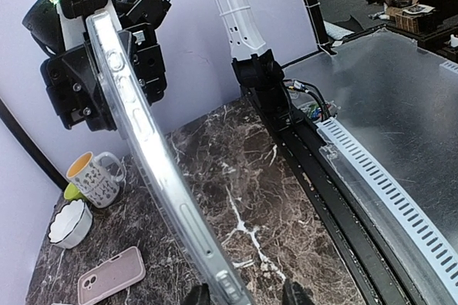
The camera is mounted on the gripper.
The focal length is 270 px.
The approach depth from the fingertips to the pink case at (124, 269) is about 225 mm.
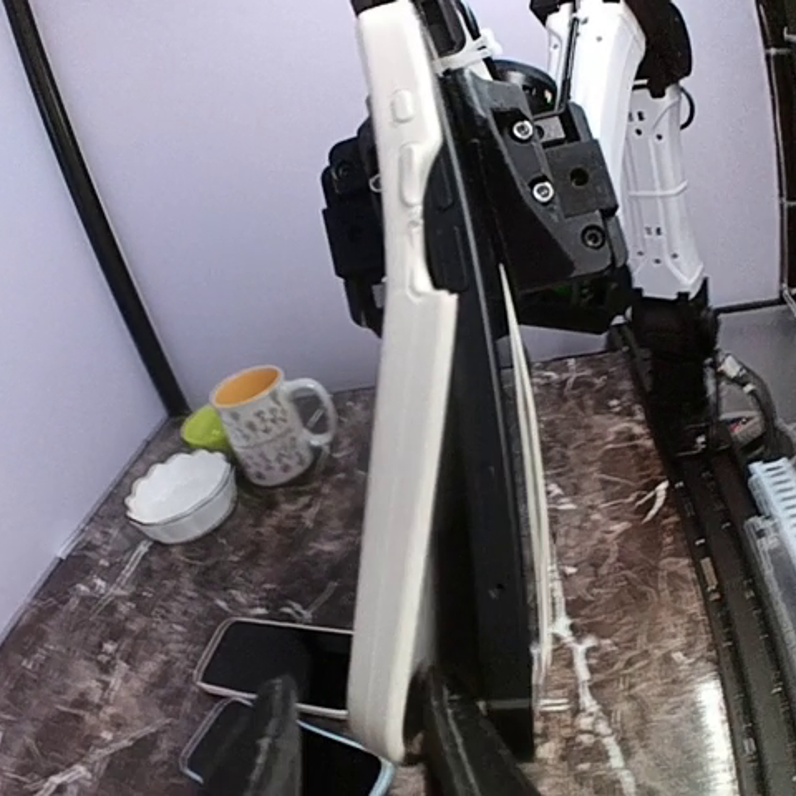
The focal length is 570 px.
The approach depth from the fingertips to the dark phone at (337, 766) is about 138 mm.
